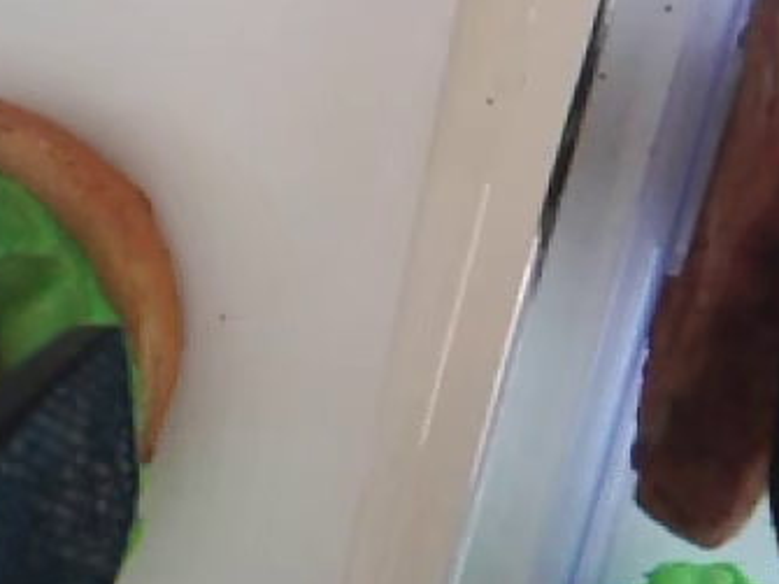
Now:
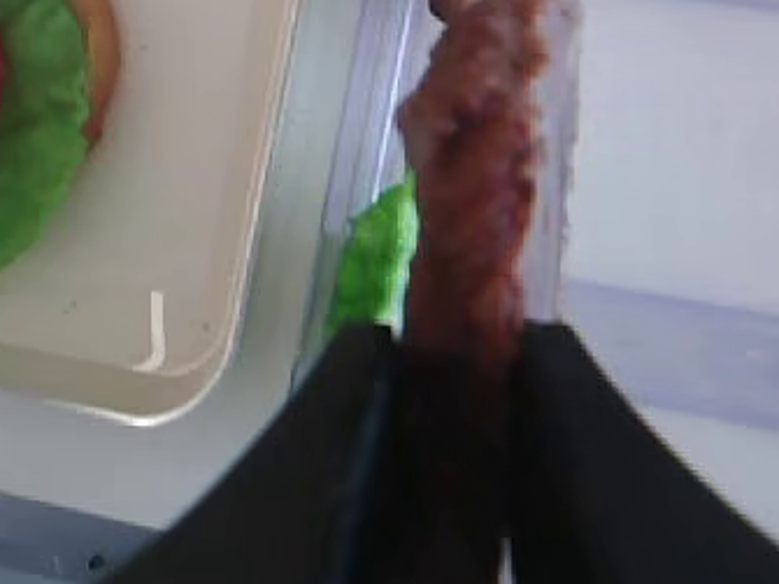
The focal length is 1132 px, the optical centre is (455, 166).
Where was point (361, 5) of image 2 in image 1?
[590, 287]
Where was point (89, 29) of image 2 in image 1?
[141, 324]
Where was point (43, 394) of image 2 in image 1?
out of view
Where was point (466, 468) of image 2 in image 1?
moved
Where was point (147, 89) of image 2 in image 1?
[229, 386]
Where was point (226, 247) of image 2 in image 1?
out of view
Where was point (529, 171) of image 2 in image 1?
moved
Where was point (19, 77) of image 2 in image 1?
hidden
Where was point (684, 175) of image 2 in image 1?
out of view
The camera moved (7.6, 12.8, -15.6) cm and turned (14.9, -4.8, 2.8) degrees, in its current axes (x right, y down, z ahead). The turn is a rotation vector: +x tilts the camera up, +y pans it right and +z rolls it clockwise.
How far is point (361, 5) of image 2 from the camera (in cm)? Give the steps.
Match in image 1: (590, 287)
Lens distortion: small
With the camera's turn undone = (590, 287) rotated by (-14.9, 4.8, -2.8) degrees = (714, 595)
Shift in y = 595 - 5 = 590 px
Pixels from centre = 595 - 166 = 429 px
Depth = (focal length * move down - pixels from centre * move ahead) / shift = (1132 * 12.8 - 429 * (-15.6)) / 590 = (14489.6 - (-6692.4)) / 590 = 21182 / 590 = 35.9 cm
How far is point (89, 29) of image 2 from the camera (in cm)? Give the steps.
Match in image 1: (141, 324)
Lens distortion: small
With the camera's turn undone = (141, 324) rotated by (-14.9, 4.8, -2.8) degrees = (238, 651)
Shift in y = 651 - 29 = 622 px
Pixels from centre = 651 - 166 = 485 px
Depth = (focal length * move down - pixels from centre * move ahead) / shift = (1132 * 12.8 - 485 * (-15.6)) / 622 = (14489.6 - (-7566)) / 622 = 22055.6 / 622 = 35.5 cm
